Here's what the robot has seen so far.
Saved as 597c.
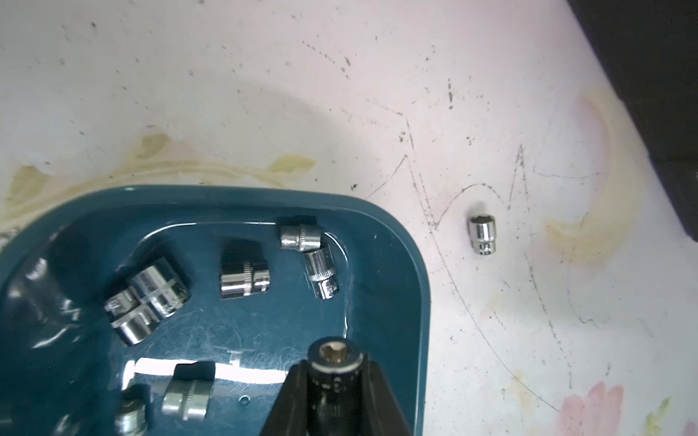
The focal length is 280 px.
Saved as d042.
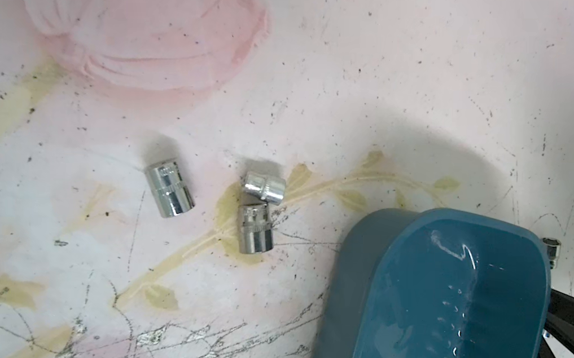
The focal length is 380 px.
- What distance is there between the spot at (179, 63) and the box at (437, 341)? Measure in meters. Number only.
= 0.274
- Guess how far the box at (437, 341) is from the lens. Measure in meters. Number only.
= 0.302
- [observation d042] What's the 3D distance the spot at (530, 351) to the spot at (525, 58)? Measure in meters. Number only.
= 0.230
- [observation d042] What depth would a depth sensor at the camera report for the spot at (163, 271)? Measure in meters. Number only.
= 0.226
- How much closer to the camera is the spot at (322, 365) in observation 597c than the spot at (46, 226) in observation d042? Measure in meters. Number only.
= 0.123
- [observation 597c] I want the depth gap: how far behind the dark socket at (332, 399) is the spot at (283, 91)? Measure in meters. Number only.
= 0.086
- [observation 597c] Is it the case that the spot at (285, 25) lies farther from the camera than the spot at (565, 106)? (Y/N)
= N
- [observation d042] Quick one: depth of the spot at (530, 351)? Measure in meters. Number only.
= 0.255
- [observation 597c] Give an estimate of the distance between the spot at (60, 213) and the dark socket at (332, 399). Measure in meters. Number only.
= 0.099
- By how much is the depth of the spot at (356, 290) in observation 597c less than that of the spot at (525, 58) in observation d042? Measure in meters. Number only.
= 0.120
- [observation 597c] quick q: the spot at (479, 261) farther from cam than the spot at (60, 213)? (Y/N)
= Y
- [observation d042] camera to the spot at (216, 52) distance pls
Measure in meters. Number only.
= 0.223
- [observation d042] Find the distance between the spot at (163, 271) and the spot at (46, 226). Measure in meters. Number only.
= 0.057
